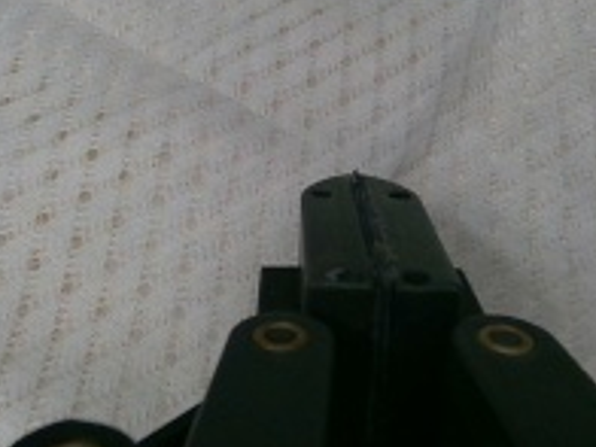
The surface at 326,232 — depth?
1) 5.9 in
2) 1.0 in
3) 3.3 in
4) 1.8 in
3
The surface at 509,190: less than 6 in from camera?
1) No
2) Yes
2
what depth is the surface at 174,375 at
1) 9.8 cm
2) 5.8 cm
1
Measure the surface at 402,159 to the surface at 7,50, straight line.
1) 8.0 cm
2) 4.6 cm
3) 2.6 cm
1
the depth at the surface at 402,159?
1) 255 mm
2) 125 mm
2
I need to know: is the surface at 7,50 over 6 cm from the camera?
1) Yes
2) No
1
